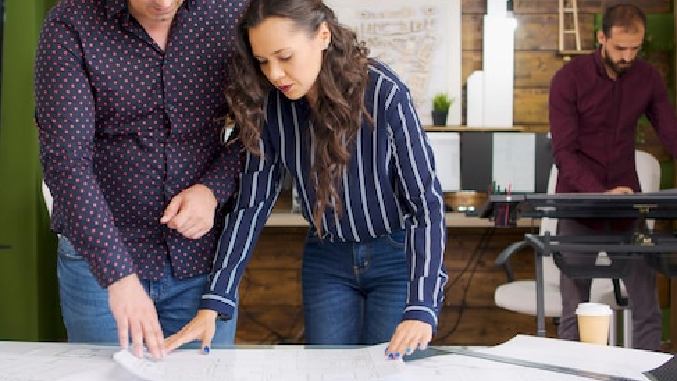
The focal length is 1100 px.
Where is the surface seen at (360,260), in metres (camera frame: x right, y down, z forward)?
(0.04, 0.14, 2.23)

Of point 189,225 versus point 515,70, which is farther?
point 515,70

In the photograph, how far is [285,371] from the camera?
1.78m

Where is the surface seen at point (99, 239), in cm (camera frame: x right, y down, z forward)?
(-41, 9, 190)

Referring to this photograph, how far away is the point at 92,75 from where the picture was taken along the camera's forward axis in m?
1.99

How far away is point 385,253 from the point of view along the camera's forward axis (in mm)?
2219

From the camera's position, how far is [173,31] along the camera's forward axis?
2.06 meters

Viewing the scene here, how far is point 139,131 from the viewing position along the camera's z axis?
80.7 inches

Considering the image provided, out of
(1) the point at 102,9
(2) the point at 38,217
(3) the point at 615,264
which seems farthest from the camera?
(2) the point at 38,217

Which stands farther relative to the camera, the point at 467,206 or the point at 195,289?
the point at 467,206

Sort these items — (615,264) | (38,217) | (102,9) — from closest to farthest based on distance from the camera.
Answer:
(102,9) → (615,264) → (38,217)

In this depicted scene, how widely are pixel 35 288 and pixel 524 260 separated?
2417 millimetres

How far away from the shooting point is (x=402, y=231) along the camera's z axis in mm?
2225

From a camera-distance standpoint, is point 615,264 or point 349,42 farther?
point 615,264

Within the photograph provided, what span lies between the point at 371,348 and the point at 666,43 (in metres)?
4.10

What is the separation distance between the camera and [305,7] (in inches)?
78.3

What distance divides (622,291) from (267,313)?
203 cm

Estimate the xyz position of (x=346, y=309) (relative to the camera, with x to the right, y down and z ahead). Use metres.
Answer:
(0.02, 0.25, 2.29)

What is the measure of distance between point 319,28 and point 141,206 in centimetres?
48

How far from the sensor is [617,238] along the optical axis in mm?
3516

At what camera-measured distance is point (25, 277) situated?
17.5 ft

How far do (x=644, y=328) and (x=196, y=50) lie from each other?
97.6 inches

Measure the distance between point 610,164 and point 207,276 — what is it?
2581 millimetres
